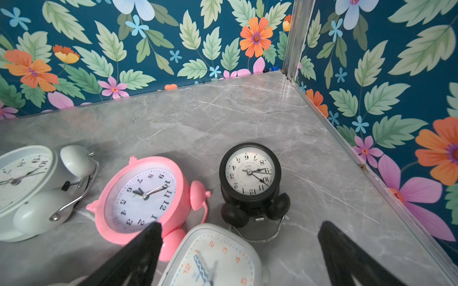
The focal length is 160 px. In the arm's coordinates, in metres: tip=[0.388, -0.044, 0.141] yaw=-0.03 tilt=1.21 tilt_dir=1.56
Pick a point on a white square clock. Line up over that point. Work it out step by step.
White square clock: at (210, 257)
Where the gripper would land: (240, 255)
Gap right in the image ≈ -0.028 m
Gap up in the image ≈ -0.002 m
Image right, in the arm's axes = (cos(yaw), sin(yaw)) = (cos(-0.03), sin(-0.03)) = (1.000, -0.030)
Image up, in the arm's axes = (-sin(yaw), cos(yaw)) = (0.030, 1.000)
Move = gap right · image right + gap up · image up = -0.028 · (1.000, -0.030) + (-0.002) · (0.030, 1.000) = (-0.028, -0.001) m
Target = tip + move = (0.388, -0.044) + (-0.028, -0.001) = (0.360, -0.045) m
Length of the move = √((-0.028)² + (-0.001)²) = 0.028 m
Lined up already (within 0.02 m)? 0.028 ≥ 0.02, so no
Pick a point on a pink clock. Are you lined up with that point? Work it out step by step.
Pink clock: at (146, 196)
Where the gripper would land: (240, 255)
Gap right in the image ≈ -0.123 m
Gap up in the image ≈ 0.062 m
Image right, in the arm's axes = (cos(yaw), sin(yaw)) = (cos(-0.03), sin(-0.03)) = (1.000, -0.030)
Image up, in the arm's axes = (-sin(yaw), cos(yaw)) = (0.030, 1.000)
Move = gap right · image right + gap up · image up = -0.123 · (1.000, -0.030) + 0.062 · (0.030, 1.000) = (-0.121, 0.066) m
Target = tip + move = (0.388, -0.044) + (-0.121, 0.066) = (0.267, 0.022) m
Length of the move = √((-0.121)² + 0.066²) = 0.138 m
Lined up (within 0.02 m)? 0.138 ≥ 0.02, so no
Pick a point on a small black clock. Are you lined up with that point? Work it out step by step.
Small black clock: at (250, 173)
Where the gripper would land: (240, 255)
Gap right in the image ≈ 0.015 m
Gap up in the image ≈ 0.088 m
Image right, in the arm's axes = (cos(yaw), sin(yaw)) = (cos(-0.03), sin(-0.03)) = (1.000, -0.030)
Image up, in the arm's axes = (-sin(yaw), cos(yaw)) = (0.030, 1.000)
Move = gap right · image right + gap up · image up = 0.015 · (1.000, -0.030) + 0.088 · (0.030, 1.000) = (0.018, 0.088) m
Target = tip + move = (0.388, -0.044) + (0.018, 0.088) = (0.406, 0.044) m
Length of the move = √(0.018² + 0.088²) = 0.090 m
Lined up (within 0.02 m)? 0.090 ≥ 0.02, so no
